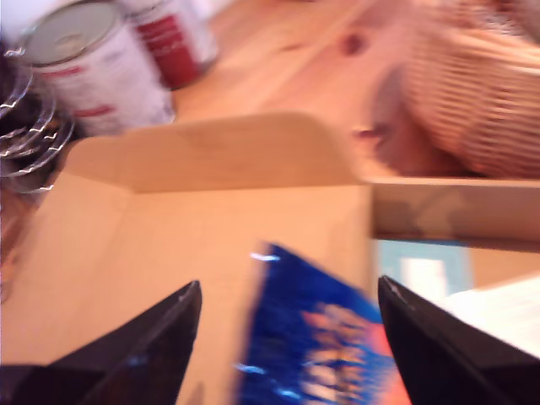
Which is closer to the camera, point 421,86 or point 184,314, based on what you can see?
point 184,314

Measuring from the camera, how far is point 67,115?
37.6 centimetres

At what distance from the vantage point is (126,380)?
0.274 ft

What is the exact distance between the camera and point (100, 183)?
1.032 ft

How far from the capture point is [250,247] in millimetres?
250

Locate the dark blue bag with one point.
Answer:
[316,342]

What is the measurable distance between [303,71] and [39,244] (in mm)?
312

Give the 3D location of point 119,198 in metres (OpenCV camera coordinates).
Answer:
(-0.124, -0.007, 0.304)

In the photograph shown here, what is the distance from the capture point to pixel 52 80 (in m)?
0.343

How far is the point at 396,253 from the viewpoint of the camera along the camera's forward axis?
0.287 m

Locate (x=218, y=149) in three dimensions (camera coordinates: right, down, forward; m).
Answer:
(-0.039, -0.040, 0.264)

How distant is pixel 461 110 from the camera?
0.255 meters

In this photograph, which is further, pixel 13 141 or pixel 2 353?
pixel 13 141

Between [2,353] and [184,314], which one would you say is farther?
[2,353]

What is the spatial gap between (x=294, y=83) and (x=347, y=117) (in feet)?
0.272

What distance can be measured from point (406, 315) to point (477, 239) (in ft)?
0.679

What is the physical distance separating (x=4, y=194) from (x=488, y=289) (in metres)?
0.414

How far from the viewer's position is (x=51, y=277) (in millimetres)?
276
